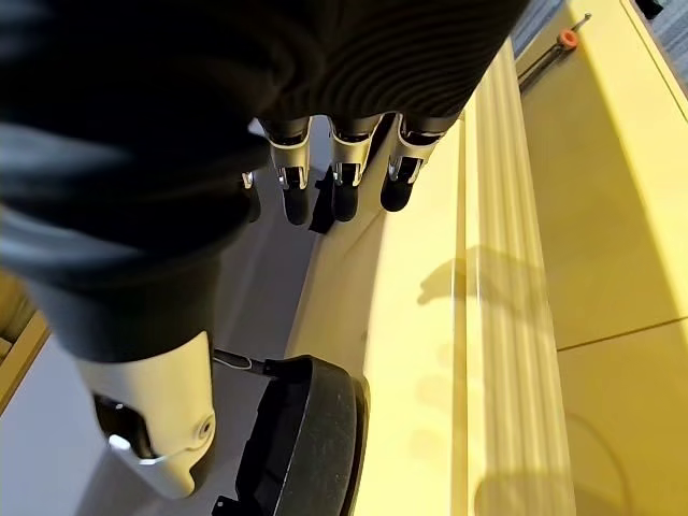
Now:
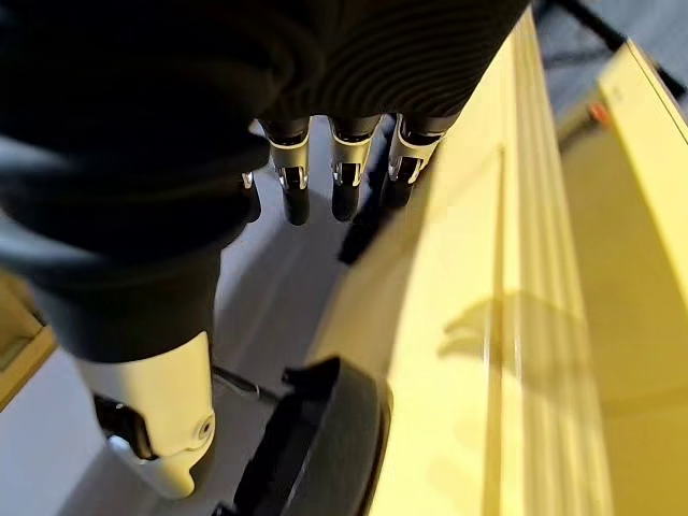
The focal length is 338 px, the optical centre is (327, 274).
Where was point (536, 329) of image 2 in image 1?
[499, 328]
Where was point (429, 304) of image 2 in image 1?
[398, 293]
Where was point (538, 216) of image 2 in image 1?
[500, 196]
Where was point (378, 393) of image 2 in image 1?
[354, 388]
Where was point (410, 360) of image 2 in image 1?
[383, 353]
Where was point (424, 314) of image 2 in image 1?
[393, 303]
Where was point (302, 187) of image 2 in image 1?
on the gripper
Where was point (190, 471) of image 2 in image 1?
on the gripper
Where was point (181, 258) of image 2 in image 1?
on the gripper
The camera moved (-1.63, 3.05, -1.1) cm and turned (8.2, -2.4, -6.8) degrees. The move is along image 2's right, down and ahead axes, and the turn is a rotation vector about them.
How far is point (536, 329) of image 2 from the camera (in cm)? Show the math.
Match in image 1: (499, 328)
Lens distortion: small
Without the rotation = (499, 328) rotated by (-8.2, 2.4, 6.8) degrees = (513, 403)
Parallax in y = 403 - 329 = 74 px
Pixels from centre = 403 - 274 = 129 px
Depth = (focal length × move down - pixels from centre × move ahead) / parallax = (338 × 3.05 - 129 × (-1.1)) / 74 = (1030.9 - (-141.9)) / 74 = 1172.8 / 74 = 15.8 cm
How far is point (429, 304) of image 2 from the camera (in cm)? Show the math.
Match in image 1: (398, 293)
Lens distortion: small
Without the rotation = (398, 293) rotated by (-8.2, 2.4, 6.8) degrees = (409, 352)
Parallax in y = 352 - 304 = 48 px
Pixels from centre = 352 - 274 = 78 px
Depth = (focal length × move down - pixels from centre × move ahead) / parallax = (338 × 3.05 - 78 × (-1.1)) / 48 = (1030.9 - (-85.8)) / 48 = 1116.7 / 48 = 23.3 cm
